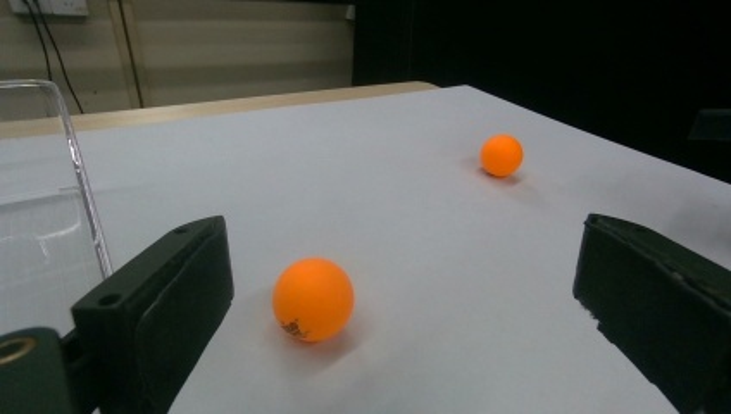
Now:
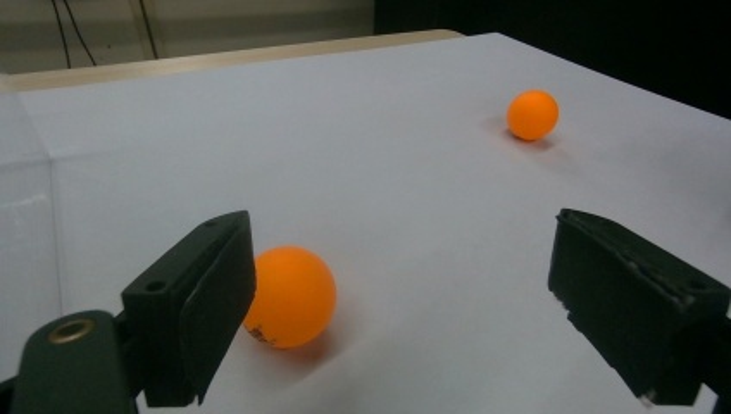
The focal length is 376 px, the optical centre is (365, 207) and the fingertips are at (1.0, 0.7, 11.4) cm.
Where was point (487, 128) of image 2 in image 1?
[462, 167]
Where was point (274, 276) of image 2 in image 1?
[306, 280]
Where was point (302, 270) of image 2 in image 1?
[328, 276]
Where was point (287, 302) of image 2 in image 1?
[318, 300]
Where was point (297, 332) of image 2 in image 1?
[325, 326]
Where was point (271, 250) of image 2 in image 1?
[302, 260]
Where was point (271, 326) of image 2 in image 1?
[305, 320]
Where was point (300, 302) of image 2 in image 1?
[328, 300]
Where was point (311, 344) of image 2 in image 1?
[334, 338]
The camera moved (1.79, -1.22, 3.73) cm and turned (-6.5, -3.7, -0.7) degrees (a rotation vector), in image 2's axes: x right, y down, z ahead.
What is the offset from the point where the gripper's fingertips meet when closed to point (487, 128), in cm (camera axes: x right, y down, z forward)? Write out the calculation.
Match in image 1: (462, 167)
Lens distortion: small
With the camera's turn undone = (462, 167) rotated by (6.5, 3.7, 0.7) degrees = (491, 123)
Shift in y = 123 - 128 = -5 px, too small to triangulate
Estimated depth ~ 32.8 cm
Right of the camera = (x - centre x) * depth / focal length = (487 - 365) * 32.8 / 376 = 10.6 cm
Down from the camera = (y - centre y) * depth / focal length = (128 - 207) * 32.8 / 376 = -6.9 cm
Offset = (right, down, depth) - fingertips = (10.6, -6.9, 32.8) - (1.0, 0.7, 11.4) = (9.6, -7.6, 21.4) cm
Would closing now pinch that exact spot? no
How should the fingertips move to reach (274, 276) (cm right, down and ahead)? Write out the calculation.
Match in image 1: (306, 280)
Lens distortion: small
With the camera's turn undone = (306, 280) rotated by (6.5, 3.7, 0.7) degrees = (331, 236)
Shift in x = 331 - 274 = 57 px
Pixels from centre = 331 - 365 = -34 px
Depth = (focal length * move right - pixels from centre * move ahead) / shift = (376 * 1.79 - (-34) * 3.73) / 57 = (673.04 - (-126.82)) / 57 = 799.86 / 57 = 14.0 cm
Right of the camera = (x - centre x) * depth / focal length = (274 - 365) * 14.0 / 376 = -3.4 cm
Down from the camera = (y - centre y) * depth / focal length = (276 - 207) * 14.0 / 376 = 2.6 cm
Offset = (right, down, depth) - fingertips = (-3.4, 2.6, 14.0) - (1.0, 0.7, 11.4) = (-4.4, 1.9, 2.6) cm
Would closing now pinch that exact spot? no
